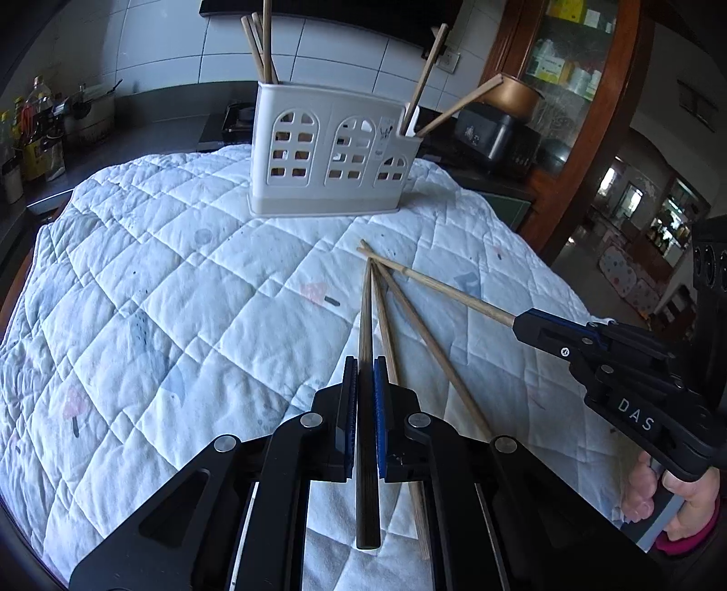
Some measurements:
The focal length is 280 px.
- what is distance of the quilted white cloth located at [181, 296] to the camera
A. 184mm
B. 87mm
C. 387mm
- A
- The white plastic utensil holder located at [327, 154] — depth?
A. 142mm
B. 467mm
C. 258mm
- C
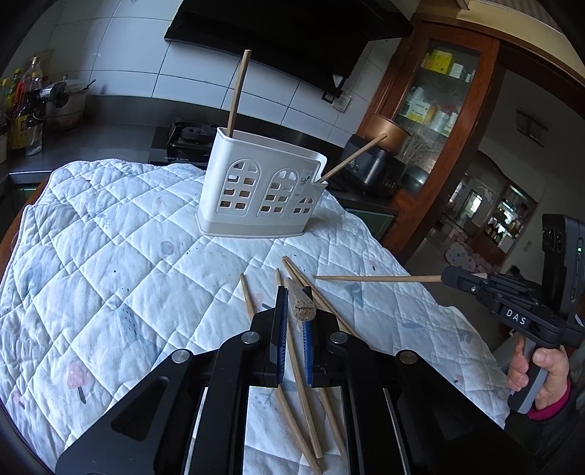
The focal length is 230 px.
- what is distance of the quilted table cover located at [109, 255] to the camera
A. 198mm
B. 106mm
C. 369mm
- A
- The wooden cabinet located at [438, 110] — depth?
A. 539mm
B. 929mm
- B
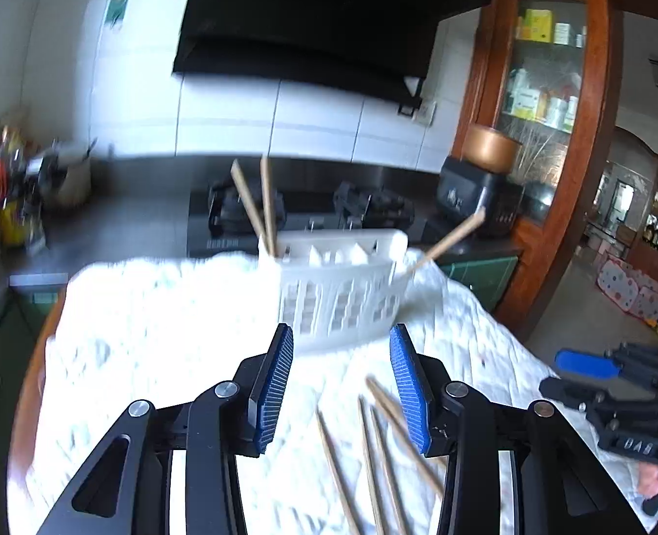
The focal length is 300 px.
- what is distance of the white plastic utensil holder located at [345, 282] to the camera
A. 1541mm
B. 328mm
C. 152mm
D. 711mm
- B
- The wooden cabinet located at [548, 87] — depth?
A. 444mm
B. 810mm
- B
